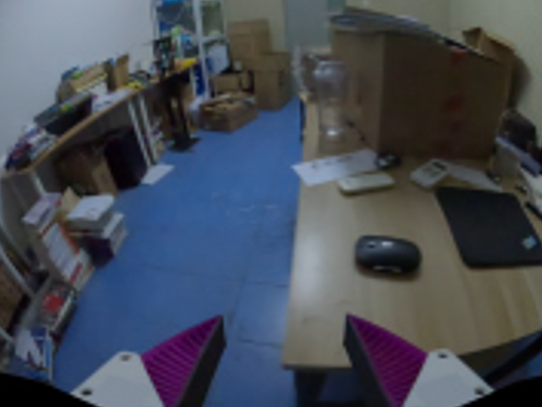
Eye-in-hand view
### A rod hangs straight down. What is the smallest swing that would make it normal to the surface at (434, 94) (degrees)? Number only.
90

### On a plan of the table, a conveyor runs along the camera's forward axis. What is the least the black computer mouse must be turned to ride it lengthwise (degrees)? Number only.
70

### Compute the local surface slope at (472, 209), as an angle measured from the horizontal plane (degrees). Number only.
0

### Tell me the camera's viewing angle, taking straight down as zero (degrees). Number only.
52

